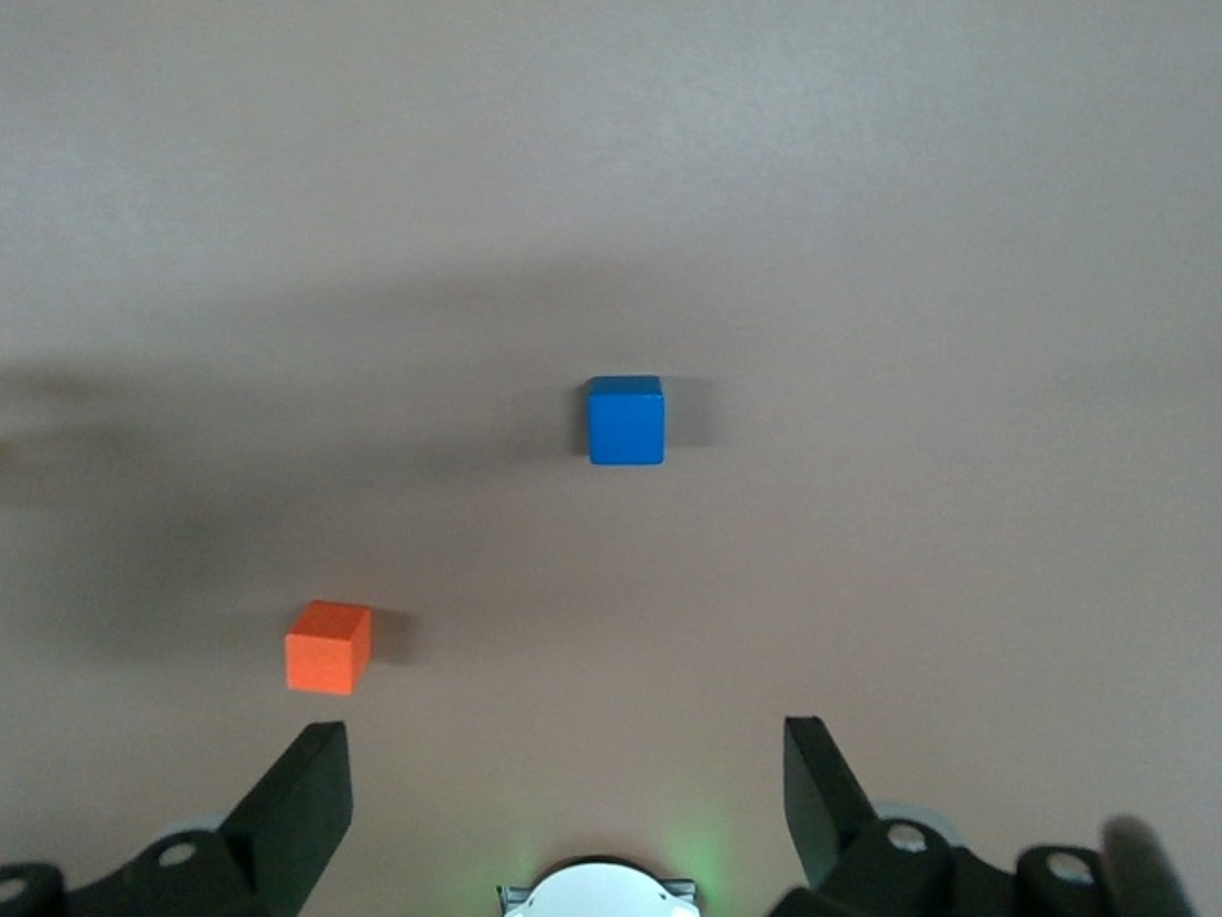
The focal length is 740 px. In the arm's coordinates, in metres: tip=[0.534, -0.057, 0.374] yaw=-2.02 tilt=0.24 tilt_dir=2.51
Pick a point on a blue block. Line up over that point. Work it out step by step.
Blue block: at (625, 402)
Spot straight below the gripper: (617, 359)
Offset right in the image ~ 0.006 m
Offset up in the image ~ -0.018 m
Image right, in the arm's axes = (cos(yaw), sin(yaw)) = (cos(-2.02), sin(-2.02)) = (-0.434, -0.901)
Image up, in the arm's axes = (-sin(yaw), cos(yaw)) = (0.901, -0.434)
Move = offset right * image right + offset up * image up = 0.006 * (-0.434, -0.901) + (-0.018) * (0.901, -0.434) = (-0.019, 0.002) m
Goal = tip + move = (0.534, -0.057) + (-0.019, 0.002) = (0.515, -0.055) m
Length of the move = sqrt((-0.019)**2 + 0.002**2) = 0.019 m
Lined up before the move (within 0.02 m)? 0.019 < 0.02, so yes
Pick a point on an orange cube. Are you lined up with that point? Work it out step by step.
Orange cube: at (329, 644)
Spot straight below the gripper: (617, 359)
Offset right in the image ~ -0.219 m
Offset up in the image ~ -0.205 m
Image right, in the arm's axes = (cos(yaw), sin(yaw)) = (cos(-2.02), sin(-2.02)) = (-0.434, -0.901)
Image up, in the arm's axes = (-sin(yaw), cos(yaw)) = (0.901, -0.434)
Move = offset right * image right + offset up * image up = -0.219 * (-0.434, -0.901) + (-0.205) * (0.901, -0.434) = (-0.090, 0.286) m
Goal = tip + move = (0.534, -0.057) + (-0.090, 0.286) = (0.444, 0.229) m
Length of the move = sqrt((-0.090)**2 + 0.286**2) = 0.300 m
Lined up (within 0.02 m)? 0.300 >= 0.02, so no
